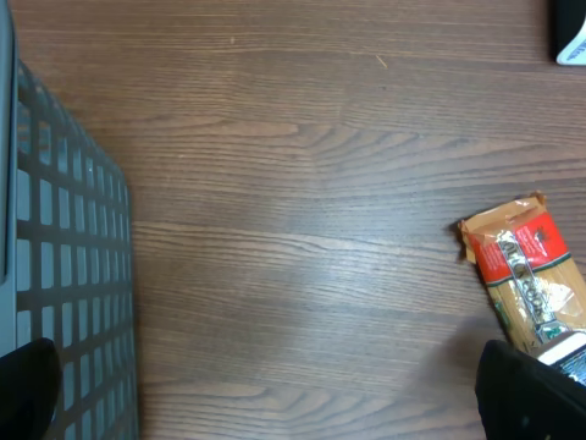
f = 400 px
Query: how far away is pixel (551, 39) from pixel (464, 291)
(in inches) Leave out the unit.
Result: 11.9
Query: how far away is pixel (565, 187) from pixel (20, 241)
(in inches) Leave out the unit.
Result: 19.8
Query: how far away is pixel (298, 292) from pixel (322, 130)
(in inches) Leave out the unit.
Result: 7.1
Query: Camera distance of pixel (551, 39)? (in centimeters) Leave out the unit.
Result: 46.5
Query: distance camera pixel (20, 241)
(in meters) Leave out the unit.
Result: 0.194
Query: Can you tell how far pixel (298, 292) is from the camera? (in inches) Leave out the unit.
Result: 16.7
